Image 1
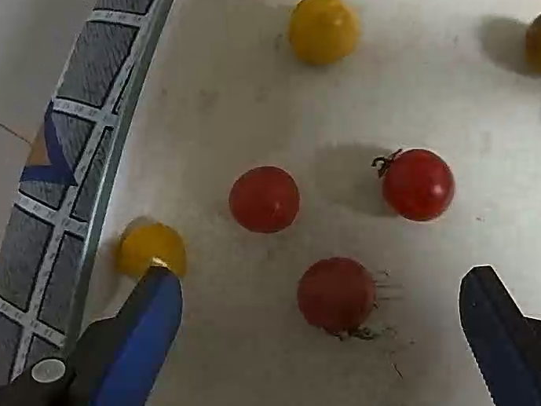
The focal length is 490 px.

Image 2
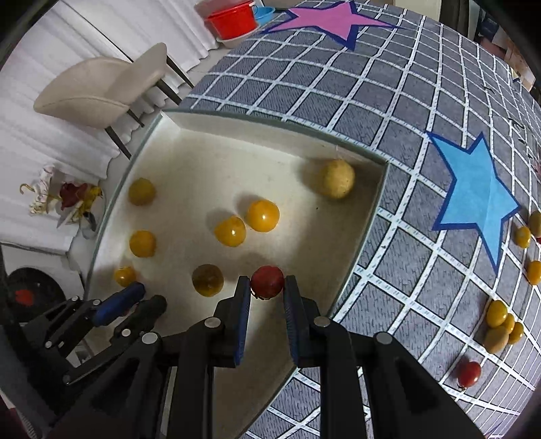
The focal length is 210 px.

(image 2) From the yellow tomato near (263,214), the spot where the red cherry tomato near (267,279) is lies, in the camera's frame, 2 mm to the right, 39 mm down and 9 mm back.
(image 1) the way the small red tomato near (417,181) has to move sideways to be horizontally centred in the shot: left.
